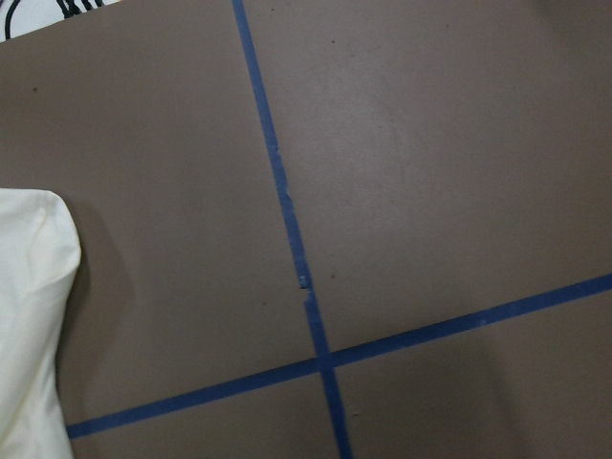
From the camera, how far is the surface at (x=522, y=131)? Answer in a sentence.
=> I'd say 34.5 cm.
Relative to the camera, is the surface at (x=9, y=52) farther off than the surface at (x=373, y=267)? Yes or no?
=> Yes
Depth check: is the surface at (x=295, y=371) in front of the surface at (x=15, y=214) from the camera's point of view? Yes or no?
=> Yes
